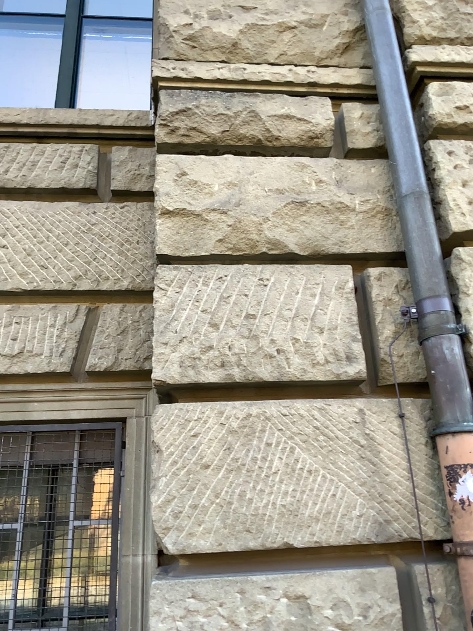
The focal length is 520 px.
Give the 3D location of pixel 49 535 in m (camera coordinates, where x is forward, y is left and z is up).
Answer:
(2.16, 0.77, -0.94)

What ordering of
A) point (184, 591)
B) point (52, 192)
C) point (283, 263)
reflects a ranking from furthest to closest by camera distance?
point (52, 192) > point (283, 263) > point (184, 591)

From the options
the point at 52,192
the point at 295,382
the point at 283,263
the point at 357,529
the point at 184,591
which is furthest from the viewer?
the point at 52,192

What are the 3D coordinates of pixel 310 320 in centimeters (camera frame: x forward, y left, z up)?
(182, -26, -4)

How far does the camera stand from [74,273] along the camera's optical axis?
224cm

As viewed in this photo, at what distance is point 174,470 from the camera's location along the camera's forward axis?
1.60 metres

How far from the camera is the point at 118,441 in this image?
2.14 m

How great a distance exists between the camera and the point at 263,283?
1.87 m

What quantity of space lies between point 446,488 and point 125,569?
3.85 feet

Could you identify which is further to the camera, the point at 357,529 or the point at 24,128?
the point at 24,128

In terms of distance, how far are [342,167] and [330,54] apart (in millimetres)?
675

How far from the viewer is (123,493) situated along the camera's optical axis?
6.65ft

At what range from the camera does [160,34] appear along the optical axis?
2.39 meters

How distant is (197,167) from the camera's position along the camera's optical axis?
207 cm

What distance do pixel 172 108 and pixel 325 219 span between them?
30.6 inches

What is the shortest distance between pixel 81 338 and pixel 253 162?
3.28ft

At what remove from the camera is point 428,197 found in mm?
1972

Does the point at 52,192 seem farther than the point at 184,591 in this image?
Yes

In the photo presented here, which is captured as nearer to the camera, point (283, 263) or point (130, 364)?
point (283, 263)

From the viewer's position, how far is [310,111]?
2.20m

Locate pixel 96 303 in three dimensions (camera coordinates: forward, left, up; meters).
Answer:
(2.20, 0.59, 0.02)

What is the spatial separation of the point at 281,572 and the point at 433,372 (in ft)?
2.57

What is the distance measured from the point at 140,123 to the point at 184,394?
1.44 metres
